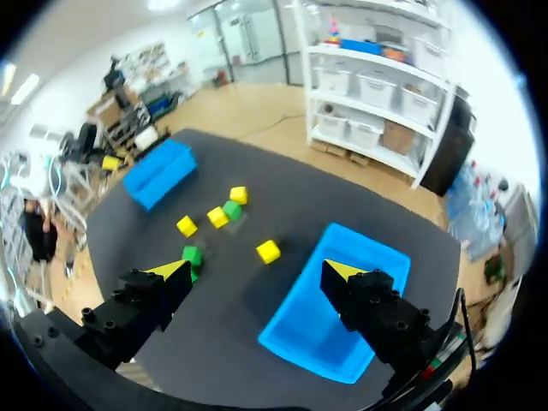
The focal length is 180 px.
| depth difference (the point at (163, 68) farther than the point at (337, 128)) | 1.7 m |
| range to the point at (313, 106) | 1.4 m |
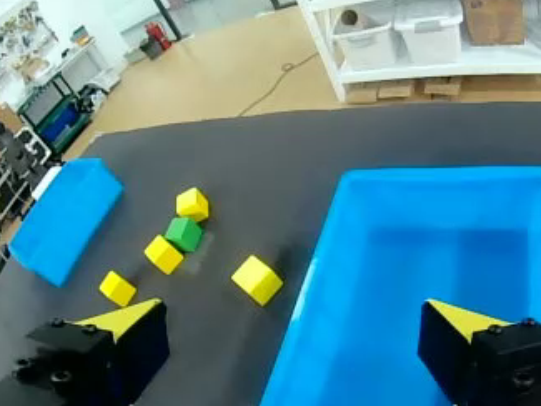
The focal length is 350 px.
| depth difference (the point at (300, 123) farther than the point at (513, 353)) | 0.4 m |
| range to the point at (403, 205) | 0.3 m |
